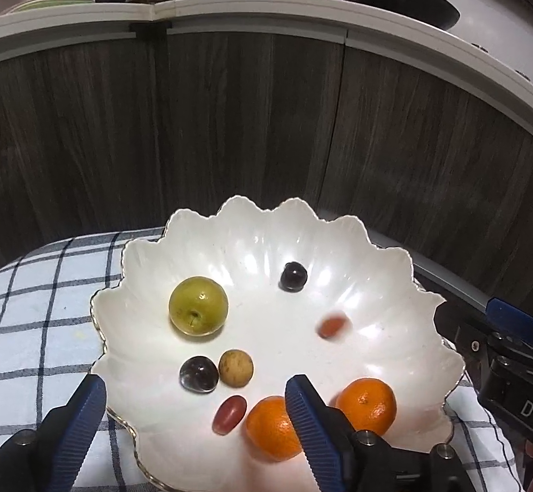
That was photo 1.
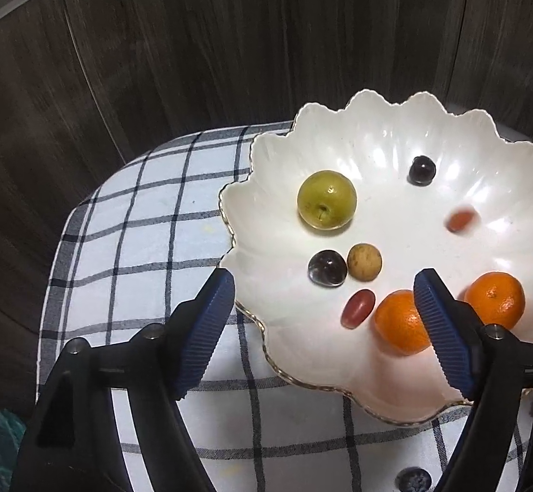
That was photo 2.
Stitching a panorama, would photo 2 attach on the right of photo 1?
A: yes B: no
B
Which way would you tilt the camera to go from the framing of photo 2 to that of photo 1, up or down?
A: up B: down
A
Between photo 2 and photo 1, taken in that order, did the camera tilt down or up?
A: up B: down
A
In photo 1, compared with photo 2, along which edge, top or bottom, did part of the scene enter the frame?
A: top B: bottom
A
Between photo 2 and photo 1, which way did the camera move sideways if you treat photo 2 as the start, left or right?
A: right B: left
A
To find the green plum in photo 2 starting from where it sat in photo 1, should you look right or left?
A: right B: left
A
